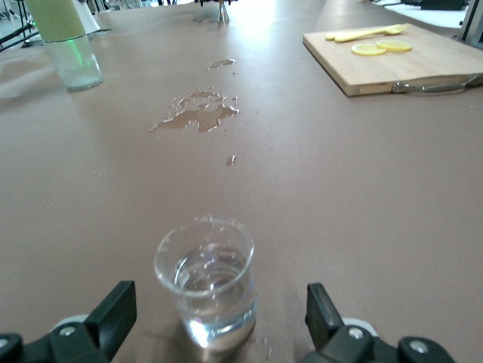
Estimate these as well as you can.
Q: How far off are the gripper fingertips from the cup at (204, 257) (cm)? Just the number.
A: 4.0
